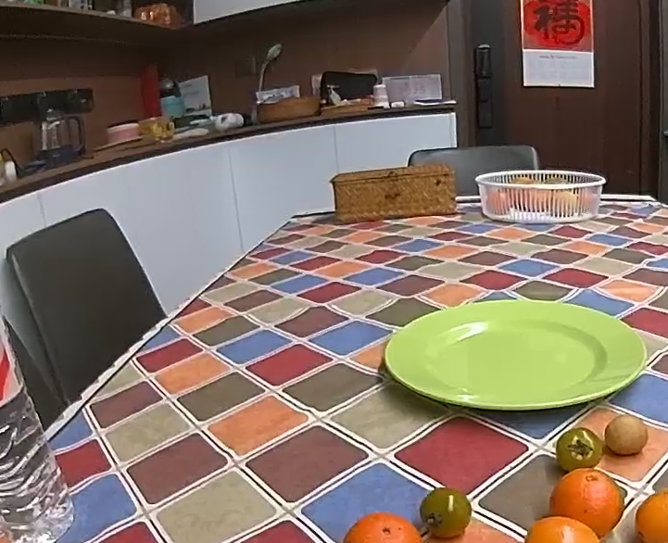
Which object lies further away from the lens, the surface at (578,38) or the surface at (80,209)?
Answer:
The surface at (578,38), I'd say.
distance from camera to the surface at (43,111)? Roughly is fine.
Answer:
1.7 metres from the camera.
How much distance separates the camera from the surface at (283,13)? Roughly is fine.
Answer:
Its depth is about 2.2 metres.
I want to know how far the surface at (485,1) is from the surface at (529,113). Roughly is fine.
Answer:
Just about 0.6 metres.
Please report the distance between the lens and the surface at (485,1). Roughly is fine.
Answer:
2.4 metres.
